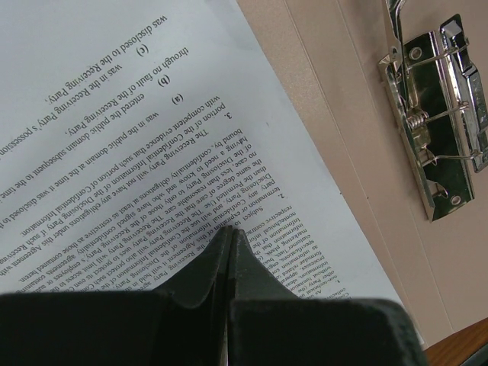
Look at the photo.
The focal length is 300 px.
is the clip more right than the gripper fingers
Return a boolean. True
